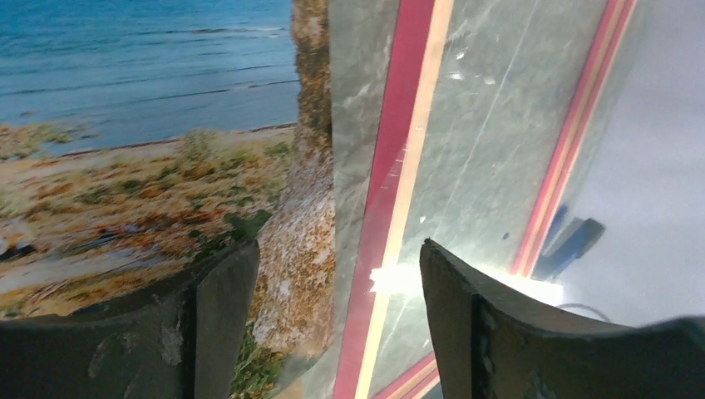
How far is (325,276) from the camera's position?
0.197 metres

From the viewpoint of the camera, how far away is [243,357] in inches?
6.86

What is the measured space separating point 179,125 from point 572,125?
1.442ft

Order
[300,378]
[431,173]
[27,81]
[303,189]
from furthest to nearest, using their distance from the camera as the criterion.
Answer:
1. [431,173]
2. [300,378]
3. [303,189]
4. [27,81]

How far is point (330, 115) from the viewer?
16.0 cm

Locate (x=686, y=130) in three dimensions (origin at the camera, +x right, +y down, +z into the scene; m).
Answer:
(0.507, -0.109, 0.537)

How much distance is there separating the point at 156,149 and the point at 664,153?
0.716m

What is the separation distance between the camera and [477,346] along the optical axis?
81 mm

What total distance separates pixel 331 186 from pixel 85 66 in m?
0.106

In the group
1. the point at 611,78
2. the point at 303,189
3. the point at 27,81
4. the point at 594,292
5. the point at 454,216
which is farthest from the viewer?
the point at 594,292

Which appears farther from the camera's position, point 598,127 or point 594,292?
point 594,292

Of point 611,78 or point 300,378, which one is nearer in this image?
point 300,378

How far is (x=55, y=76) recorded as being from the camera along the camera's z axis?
9.0cm

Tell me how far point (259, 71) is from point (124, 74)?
0.140ft

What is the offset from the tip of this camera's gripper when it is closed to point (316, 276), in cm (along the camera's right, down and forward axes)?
(-1.3, 2.2, 4.2)

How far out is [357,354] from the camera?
234 millimetres

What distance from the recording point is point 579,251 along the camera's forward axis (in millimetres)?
511

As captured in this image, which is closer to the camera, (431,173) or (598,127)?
(431,173)

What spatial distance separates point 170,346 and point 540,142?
0.389m

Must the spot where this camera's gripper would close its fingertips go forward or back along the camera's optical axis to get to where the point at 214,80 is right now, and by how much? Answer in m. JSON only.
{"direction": "back", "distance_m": 0.032}

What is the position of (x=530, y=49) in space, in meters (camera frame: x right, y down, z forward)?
(0.140, -0.119, 0.277)

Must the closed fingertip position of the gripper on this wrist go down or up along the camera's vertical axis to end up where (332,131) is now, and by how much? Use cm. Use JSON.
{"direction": "up", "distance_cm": 5.0}

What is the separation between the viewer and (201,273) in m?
0.100

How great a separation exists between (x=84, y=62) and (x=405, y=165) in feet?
0.441

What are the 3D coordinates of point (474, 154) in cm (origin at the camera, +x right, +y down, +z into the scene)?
(9.4, -3.7, 27.5)

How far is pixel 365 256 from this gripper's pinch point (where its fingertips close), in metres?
0.068

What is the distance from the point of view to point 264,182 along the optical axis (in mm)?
147
